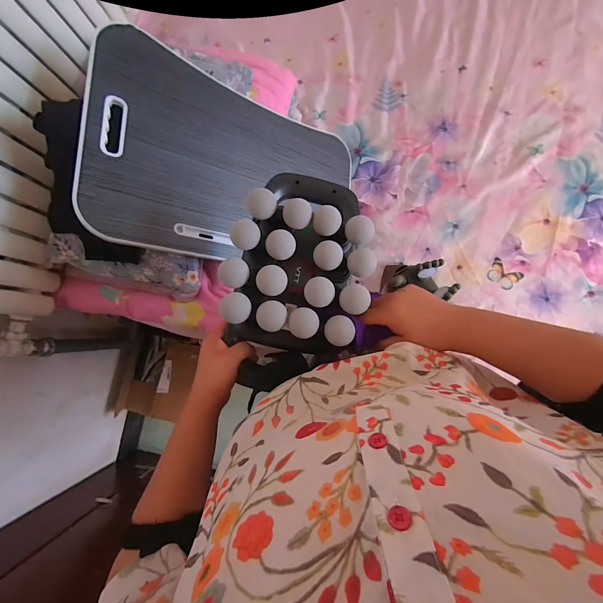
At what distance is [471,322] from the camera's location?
0.302 meters

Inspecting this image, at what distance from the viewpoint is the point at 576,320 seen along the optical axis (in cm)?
71.8

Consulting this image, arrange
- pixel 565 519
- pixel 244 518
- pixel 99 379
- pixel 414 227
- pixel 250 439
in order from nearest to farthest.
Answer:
pixel 565 519
pixel 244 518
pixel 250 439
pixel 414 227
pixel 99 379

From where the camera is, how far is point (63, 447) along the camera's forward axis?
2.940 feet

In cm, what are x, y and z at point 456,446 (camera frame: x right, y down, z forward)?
(9.2, 8.6, 17.0)

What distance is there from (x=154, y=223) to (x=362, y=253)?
0.405 m

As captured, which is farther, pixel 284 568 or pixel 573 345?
pixel 573 345

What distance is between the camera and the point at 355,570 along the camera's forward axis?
14.1cm

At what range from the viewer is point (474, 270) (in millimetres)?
743

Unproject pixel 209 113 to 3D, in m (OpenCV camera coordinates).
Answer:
(-0.192, -0.392, 0.599)

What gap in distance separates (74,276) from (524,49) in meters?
1.314

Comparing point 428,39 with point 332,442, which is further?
point 428,39

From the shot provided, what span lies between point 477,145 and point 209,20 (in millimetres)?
909

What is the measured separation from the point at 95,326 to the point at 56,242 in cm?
41.0

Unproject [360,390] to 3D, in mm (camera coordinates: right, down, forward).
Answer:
(58, 88, 285)

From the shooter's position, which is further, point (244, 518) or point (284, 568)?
point (244, 518)

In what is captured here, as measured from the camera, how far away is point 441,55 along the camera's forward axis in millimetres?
812

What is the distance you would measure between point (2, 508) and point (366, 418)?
3.681 ft

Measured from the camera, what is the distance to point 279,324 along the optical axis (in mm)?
321

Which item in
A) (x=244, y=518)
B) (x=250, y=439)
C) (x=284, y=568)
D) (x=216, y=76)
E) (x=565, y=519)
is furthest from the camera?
(x=216, y=76)

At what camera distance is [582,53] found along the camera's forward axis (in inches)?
30.11

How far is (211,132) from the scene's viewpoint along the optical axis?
0.601 m

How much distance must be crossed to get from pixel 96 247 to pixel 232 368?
415 millimetres
